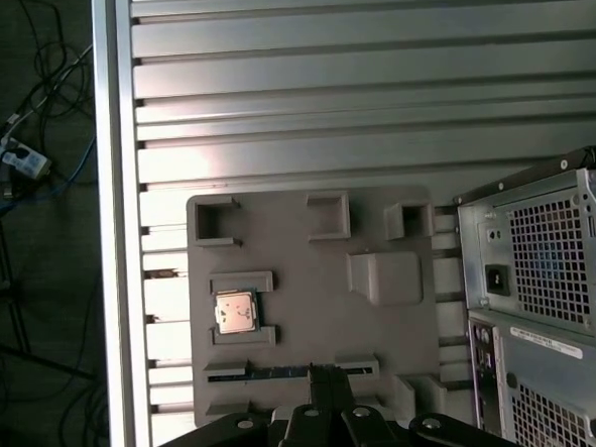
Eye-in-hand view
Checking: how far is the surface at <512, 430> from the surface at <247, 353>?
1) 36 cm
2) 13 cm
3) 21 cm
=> 3)
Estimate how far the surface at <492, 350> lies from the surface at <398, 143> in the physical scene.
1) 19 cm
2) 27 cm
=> 1)
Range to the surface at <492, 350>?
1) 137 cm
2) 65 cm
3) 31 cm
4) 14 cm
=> 3)
